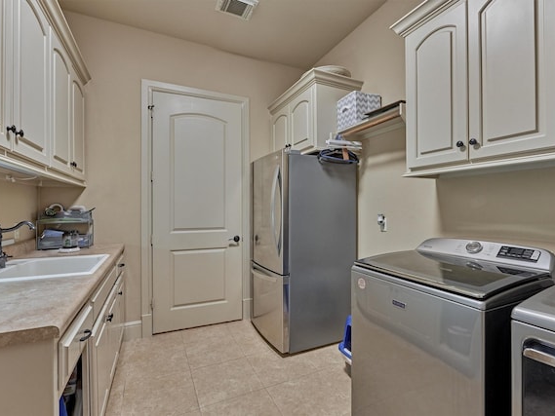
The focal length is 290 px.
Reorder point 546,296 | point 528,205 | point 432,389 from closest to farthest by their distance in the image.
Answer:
point 546,296 < point 432,389 < point 528,205

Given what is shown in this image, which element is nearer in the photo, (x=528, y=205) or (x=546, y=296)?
(x=546, y=296)

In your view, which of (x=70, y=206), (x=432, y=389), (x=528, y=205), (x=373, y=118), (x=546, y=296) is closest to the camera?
(x=546, y=296)

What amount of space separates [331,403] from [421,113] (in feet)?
5.96

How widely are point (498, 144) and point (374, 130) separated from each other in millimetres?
1177

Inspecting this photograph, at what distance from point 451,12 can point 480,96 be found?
48cm

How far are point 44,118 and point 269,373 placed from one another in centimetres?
217

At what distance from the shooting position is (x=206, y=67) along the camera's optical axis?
3.03 metres

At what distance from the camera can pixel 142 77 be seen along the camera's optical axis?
2783 mm

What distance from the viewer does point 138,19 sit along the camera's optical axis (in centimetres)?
262

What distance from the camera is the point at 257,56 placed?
10.5ft

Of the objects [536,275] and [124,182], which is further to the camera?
[124,182]

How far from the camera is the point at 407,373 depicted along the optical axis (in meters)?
1.25

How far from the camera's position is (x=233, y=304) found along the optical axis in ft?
10.2

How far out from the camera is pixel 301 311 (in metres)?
2.41

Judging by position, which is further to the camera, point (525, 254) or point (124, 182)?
point (124, 182)

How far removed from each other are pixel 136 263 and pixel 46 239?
721mm

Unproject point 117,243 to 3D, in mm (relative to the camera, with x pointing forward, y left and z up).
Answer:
(2690, 1459, -320)

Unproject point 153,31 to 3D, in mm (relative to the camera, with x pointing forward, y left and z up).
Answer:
(2798, 1178, 1683)

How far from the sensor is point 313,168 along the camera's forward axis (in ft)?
8.05

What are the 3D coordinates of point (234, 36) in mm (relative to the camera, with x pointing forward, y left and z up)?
(2810, 411, 1654)

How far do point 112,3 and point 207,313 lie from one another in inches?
114

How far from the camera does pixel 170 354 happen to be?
2.44 m
